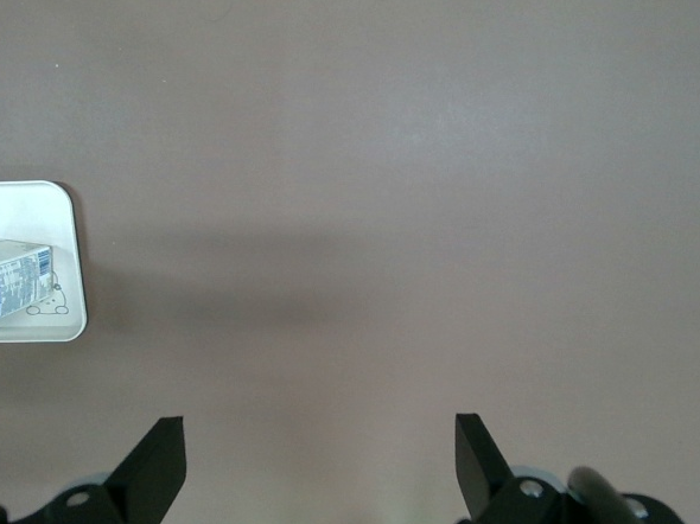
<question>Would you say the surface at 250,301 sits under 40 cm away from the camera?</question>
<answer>No.</answer>
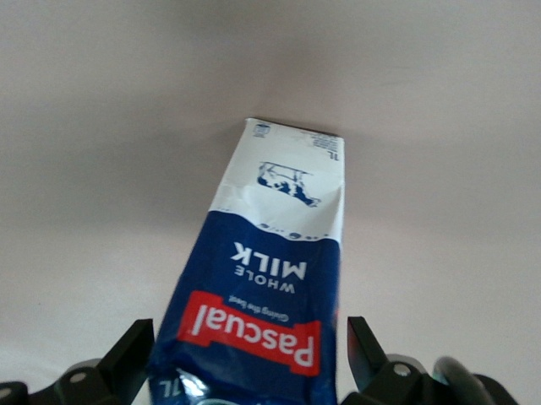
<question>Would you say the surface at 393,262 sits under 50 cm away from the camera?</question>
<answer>Yes.</answer>
